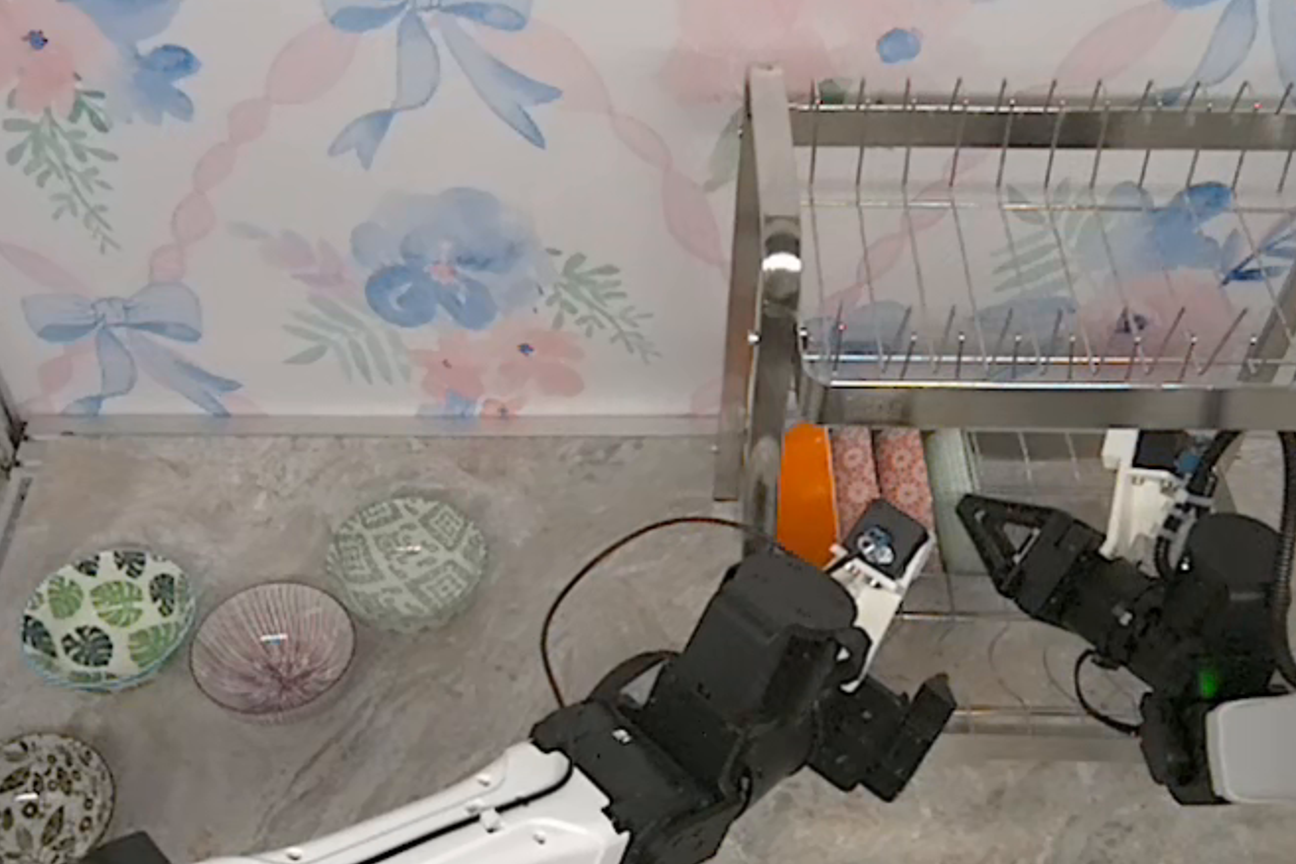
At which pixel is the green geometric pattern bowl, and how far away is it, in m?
(395, 561), 1.118 m
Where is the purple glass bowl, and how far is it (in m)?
(271, 646), 1.066 m
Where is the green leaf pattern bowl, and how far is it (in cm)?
(103, 618), 108.4 cm
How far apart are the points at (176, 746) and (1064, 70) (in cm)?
78.3
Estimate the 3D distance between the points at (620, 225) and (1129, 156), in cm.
41.5
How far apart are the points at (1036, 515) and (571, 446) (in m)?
0.419
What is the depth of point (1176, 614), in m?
0.868
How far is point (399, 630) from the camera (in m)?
1.054
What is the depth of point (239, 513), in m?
1.175
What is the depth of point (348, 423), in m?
1.251
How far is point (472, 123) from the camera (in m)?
1.051
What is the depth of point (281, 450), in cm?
121.5
